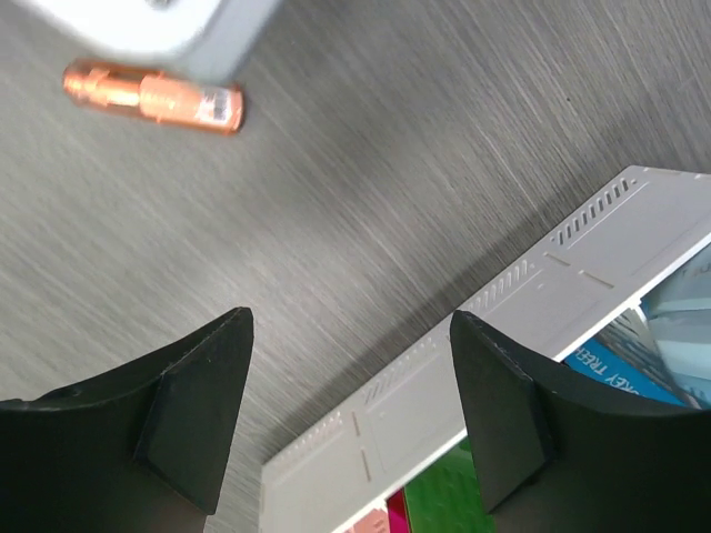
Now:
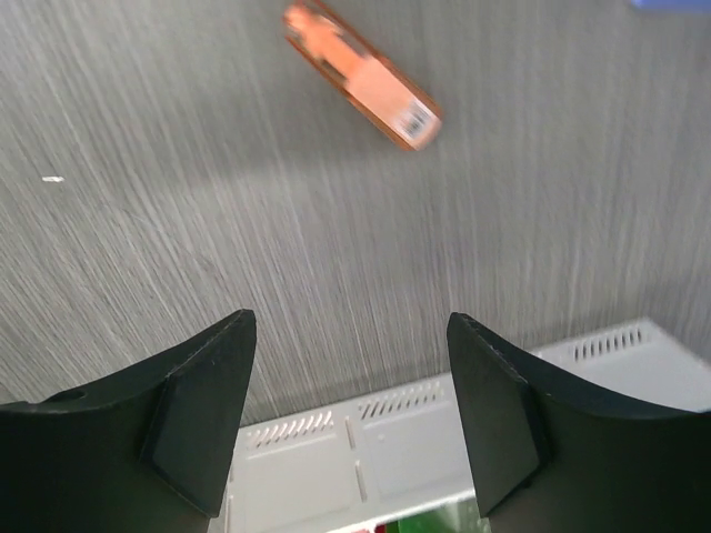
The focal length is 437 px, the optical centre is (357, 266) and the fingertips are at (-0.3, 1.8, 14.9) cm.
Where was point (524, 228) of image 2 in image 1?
[409, 144]
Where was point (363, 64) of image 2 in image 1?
[144, 87]
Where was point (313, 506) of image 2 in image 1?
[327, 506]
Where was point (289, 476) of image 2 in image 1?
[307, 487]
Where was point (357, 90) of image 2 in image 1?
[152, 109]
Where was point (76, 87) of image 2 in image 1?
out of view
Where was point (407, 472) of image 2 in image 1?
[406, 436]
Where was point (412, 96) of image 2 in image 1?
[201, 87]
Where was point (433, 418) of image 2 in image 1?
[427, 375]
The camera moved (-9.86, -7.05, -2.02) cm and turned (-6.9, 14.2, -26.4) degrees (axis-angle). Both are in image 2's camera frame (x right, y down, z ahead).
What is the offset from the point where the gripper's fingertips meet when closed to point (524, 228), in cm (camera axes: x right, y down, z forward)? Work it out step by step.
In image 1: (409, 144)
Lens distortion: small
Without the rotation = (409, 144) rotated by (6.9, -14.2, 26.4) degrees = (366, 101)
Disparity in x = 366 − 524 = -158 px
Pixels from centre = 366 − 357 = 9 px
Depth = (focal length × move right − pixels from centre × move ahead) / disparity = (437 × (-9.86) − 9 × (-2.02)) / (-158) = (-4308.82 − (-18.18)) / (-158) = -4290.64 / (-158) = 27.2 cm
Right of the camera = (x − centre x) × depth / focal length = (524 − 357) × 27.2 / 437 = 10.4 cm
Down from the camera = (y − centre y) × depth / focal length = (228 − 266) × 27.2 / 437 = -2.4 cm
From the fingertips = (right, down, depth) − fingertips = (10.4, -2.4, 27.2) − (-0.3, 1.8, 14.9) = (10.7, -4.2, 12.3) cm
Would the fingertips close on that exact spot? no
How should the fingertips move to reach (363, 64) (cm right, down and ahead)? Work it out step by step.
In image 1: (144, 87)
Lens distortion: small
Without the rotation = (144, 87) rotated by (6.9, -14.2, 26.4) degrees = (117, -134)
Disparity in x = 117 − 363 = -246 px
Pixels from centre = 117 − 357 = -240 px
Depth = (focal length × move right − pixels from centre × move ahead) / disparity = (437 × (-9.86) − (-240) × (-2.02)) / (-246) = (-4308.82 − 484.8) / (-246) = -4793.62 / (-246) = 19.5 cm
Right of the camera = (x − centre x) × depth / focal length = (363 − 357) × 19.5 / 437 = 0.3 cm
Down from the camera = (y − centre y) × depth / focal length = (64 − 266) × 19.5 / 437 = -9.0 cm
From the fingertips = (right, down, depth) − fingertips = (0.3, -9.0, 19.5) − (-0.3, 1.8, 14.9) = (0.6, -10.8, 4.6) cm
Would the fingertips close on that exact spot? no
